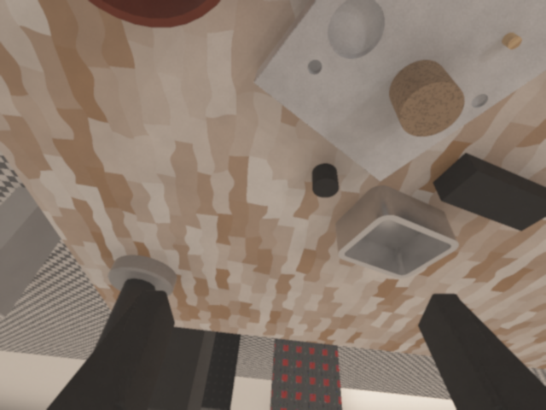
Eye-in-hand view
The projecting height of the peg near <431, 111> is 1.2 in.
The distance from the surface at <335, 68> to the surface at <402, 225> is 7.6 in.
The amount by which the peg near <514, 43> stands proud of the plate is 0.3 in.
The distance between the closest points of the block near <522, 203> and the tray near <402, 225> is 0.9 in.
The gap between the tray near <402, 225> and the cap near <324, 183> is 1.5 in.
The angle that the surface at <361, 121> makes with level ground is 0°.
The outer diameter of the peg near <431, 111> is 1.3 in.
